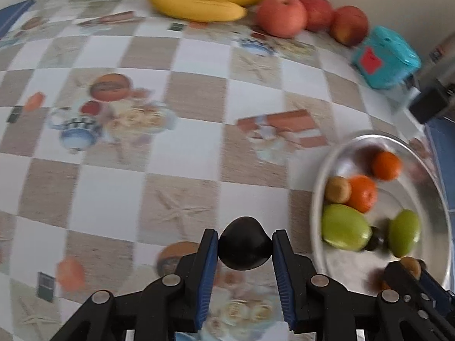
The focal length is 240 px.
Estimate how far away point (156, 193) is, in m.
0.191
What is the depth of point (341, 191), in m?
0.198
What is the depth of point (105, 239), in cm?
16.6
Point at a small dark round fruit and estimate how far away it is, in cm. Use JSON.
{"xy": [245, 247], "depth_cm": 10.9}
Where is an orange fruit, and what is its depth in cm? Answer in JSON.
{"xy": [387, 167], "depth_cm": 23.4}
